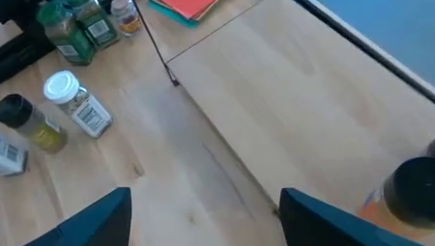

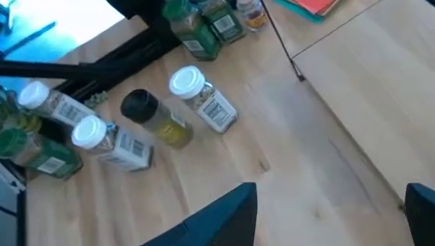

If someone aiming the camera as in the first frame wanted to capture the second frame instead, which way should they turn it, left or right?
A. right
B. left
B.
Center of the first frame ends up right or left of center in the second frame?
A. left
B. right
B.
